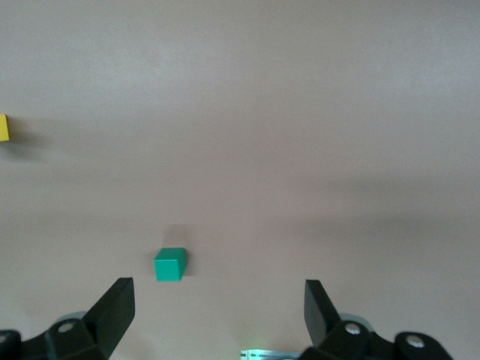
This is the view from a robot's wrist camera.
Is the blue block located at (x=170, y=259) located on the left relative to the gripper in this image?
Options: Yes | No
Yes

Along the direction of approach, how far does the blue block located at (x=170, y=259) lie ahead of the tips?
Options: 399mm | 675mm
399mm

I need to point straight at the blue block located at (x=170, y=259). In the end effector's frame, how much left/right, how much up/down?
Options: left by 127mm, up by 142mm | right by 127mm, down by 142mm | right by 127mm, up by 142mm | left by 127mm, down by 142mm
left by 127mm, down by 142mm

